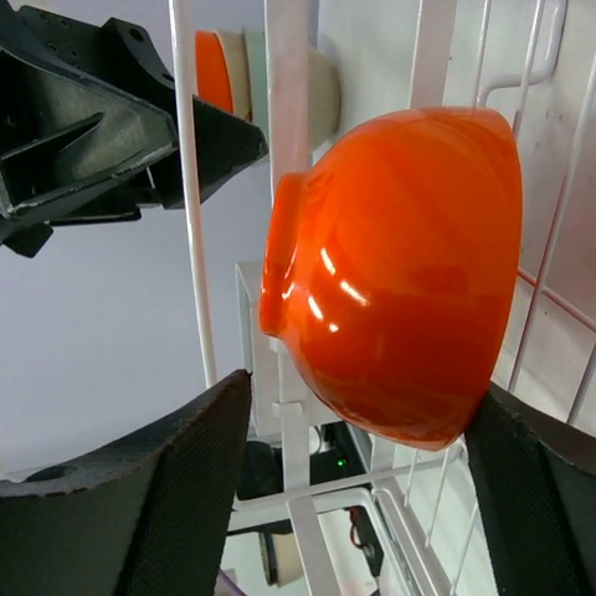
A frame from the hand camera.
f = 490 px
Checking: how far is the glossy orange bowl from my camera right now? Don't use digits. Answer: Four inches
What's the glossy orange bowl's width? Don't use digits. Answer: Two inches
